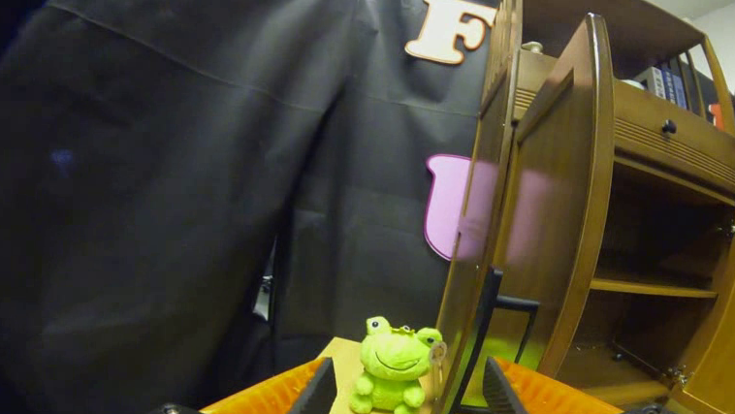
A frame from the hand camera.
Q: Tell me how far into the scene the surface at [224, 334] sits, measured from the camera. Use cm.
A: 46.9
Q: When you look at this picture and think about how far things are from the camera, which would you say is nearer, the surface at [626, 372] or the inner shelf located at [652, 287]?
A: inner shelf located at [652, 287]
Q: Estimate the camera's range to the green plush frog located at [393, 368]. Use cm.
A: 43.5
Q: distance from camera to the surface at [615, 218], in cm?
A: 64.8
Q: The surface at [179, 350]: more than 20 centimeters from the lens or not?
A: Yes
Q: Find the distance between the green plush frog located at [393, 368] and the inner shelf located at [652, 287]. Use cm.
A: 47.3
